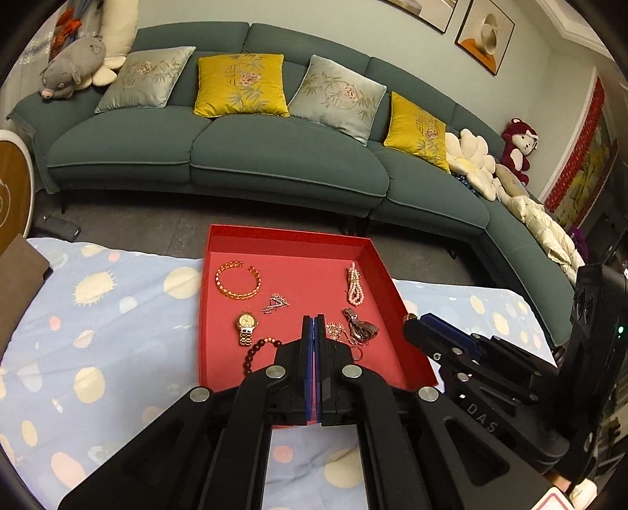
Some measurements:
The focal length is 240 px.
Can you tell how far the spot at pixel (162, 279) is from the camera, in centimetres?
=> 26.4
Distance between the spot at pixel (318, 181) and the spot at pixel (141, 423) please
Give it in centimetres.
=> 77.7
Under 20 cm from the camera, the spot at pixel (283, 274)? Write 1 for yes and 0 for no.
=> 0
Need to know the nearer one: the spot at pixel (152, 274) or the spot at pixel (371, 199).
=> spot at pixel (152, 274)
